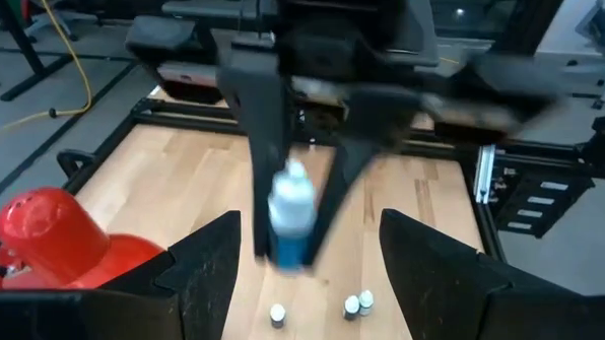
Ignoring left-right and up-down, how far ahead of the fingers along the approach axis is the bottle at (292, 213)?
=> 0.02 m
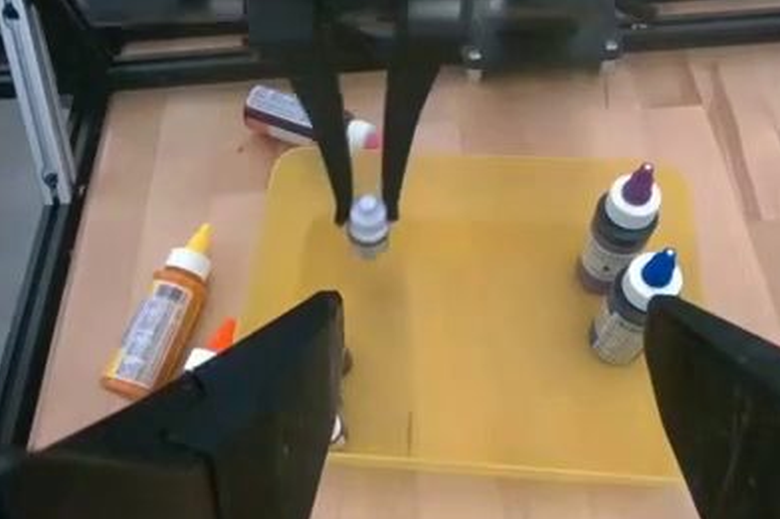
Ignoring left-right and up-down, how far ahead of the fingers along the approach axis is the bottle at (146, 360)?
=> 0.23 m
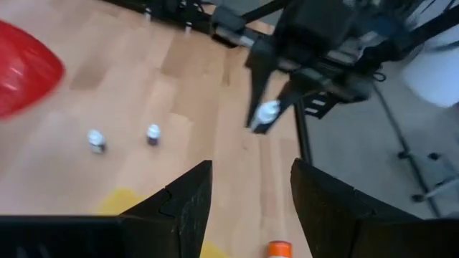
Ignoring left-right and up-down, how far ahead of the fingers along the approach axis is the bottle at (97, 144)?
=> 0.22 m
